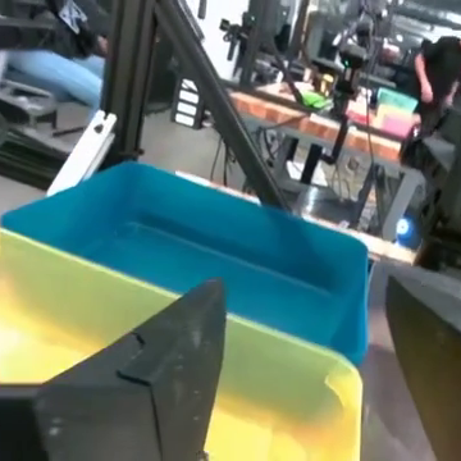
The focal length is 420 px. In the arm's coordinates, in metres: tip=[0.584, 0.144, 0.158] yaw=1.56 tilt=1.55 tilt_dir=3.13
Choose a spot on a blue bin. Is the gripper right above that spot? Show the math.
Blue bin: pixel (165, 229)
Going straight down, the gripper lands: below the picture
Gap right in the picture ~ -0.099 m
Gap up in the picture ~ 0.310 m
Picture right, in the arm's axes = (cos(yaw), sin(yaw)) = (cos(1.56), sin(1.56)) = (0.011, 1.000)
Picture up, in the arm's axes = (-sin(yaw), cos(yaw)) = (-1.000, 0.011)
Move = gap right * picture right + gap up * picture up = -0.099 * (0.011, 1.000) + 0.310 * (-1.000, 0.011) = (-0.311, -0.096) m
Target = tip + move = (0.584, 0.144) + (-0.311, -0.096) = (0.273, 0.048) m
Length of the move = sqrt((-0.311)**2 + (-0.096)**2) = 0.325 m
Lined up (within 0.02 m)? 0.325 >= 0.02, so no
